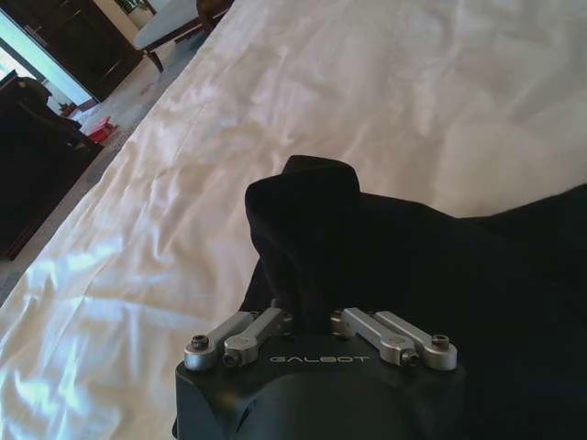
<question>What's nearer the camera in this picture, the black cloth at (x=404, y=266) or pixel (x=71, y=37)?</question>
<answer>black cloth at (x=404, y=266)</answer>
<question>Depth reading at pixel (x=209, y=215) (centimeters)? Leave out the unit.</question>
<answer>41.9</answer>
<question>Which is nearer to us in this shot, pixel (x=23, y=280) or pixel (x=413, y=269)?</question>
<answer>pixel (x=413, y=269)</answer>
